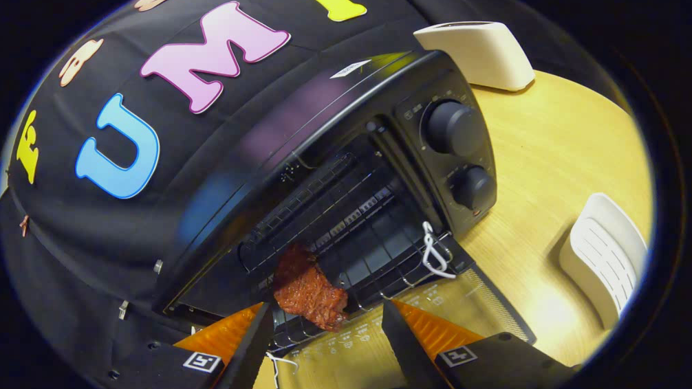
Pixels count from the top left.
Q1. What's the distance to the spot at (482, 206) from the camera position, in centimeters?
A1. 15.5 cm

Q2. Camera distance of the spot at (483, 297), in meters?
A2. 0.159 m

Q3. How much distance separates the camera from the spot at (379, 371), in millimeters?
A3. 152 mm

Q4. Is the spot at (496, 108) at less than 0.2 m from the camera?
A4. no

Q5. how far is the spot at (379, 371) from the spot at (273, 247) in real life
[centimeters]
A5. 24.1 cm

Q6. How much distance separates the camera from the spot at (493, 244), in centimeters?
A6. 18.9 cm

